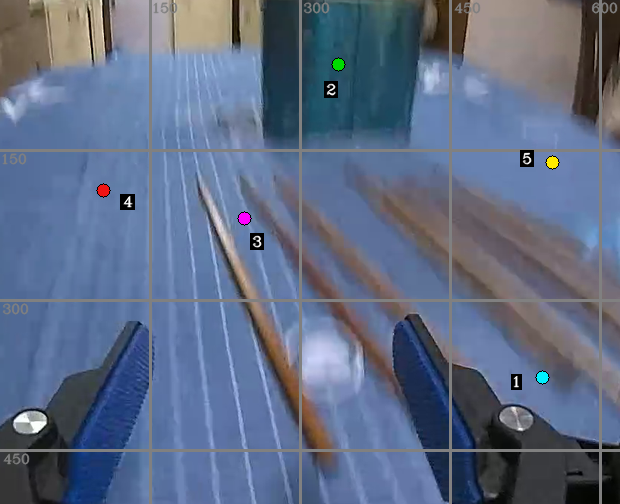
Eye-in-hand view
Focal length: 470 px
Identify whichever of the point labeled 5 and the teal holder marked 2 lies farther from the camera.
The point labeled 5.

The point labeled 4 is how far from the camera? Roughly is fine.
~333 millimetres.

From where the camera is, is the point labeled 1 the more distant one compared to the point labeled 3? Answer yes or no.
No.

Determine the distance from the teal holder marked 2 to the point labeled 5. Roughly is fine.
~253 millimetres.

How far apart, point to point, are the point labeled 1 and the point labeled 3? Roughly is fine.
~210 millimetres.

